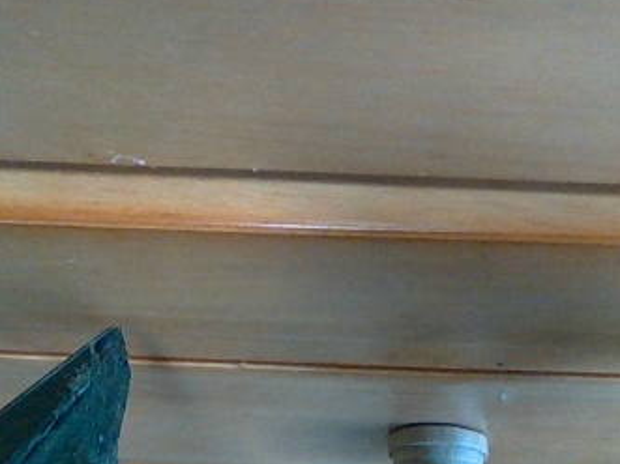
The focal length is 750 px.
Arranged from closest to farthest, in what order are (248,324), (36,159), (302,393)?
(36,159), (248,324), (302,393)

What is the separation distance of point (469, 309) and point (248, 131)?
0.128ft

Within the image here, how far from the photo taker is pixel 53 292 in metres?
0.100

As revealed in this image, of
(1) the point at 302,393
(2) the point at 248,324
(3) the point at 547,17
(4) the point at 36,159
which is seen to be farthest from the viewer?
(1) the point at 302,393

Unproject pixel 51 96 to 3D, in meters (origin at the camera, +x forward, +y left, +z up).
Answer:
(0.072, 0.025, 0.013)

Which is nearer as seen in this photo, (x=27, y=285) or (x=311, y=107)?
(x=311, y=107)

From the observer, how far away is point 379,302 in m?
0.094

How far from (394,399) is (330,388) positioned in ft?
0.036

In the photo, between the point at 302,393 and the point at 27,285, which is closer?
the point at 27,285

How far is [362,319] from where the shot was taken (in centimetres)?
9.9

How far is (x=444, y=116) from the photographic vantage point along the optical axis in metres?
0.069

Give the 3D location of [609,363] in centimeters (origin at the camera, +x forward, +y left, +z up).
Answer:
(10.6, -4.3, -1.9)

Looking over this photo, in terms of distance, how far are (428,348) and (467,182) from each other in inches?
1.50

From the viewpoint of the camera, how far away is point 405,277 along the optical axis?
0.289ft

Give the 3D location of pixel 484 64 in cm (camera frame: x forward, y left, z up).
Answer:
(6.4, -1.5, 1.5)

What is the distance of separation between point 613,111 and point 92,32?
4.7 cm

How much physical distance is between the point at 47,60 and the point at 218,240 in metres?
0.028

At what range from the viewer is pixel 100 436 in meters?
0.091

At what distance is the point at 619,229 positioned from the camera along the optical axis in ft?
0.256

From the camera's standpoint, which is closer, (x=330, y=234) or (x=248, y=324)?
(x=330, y=234)

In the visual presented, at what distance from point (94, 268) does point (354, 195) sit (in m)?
0.036

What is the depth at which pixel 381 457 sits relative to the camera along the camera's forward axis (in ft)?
0.504

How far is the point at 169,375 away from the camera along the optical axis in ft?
0.405
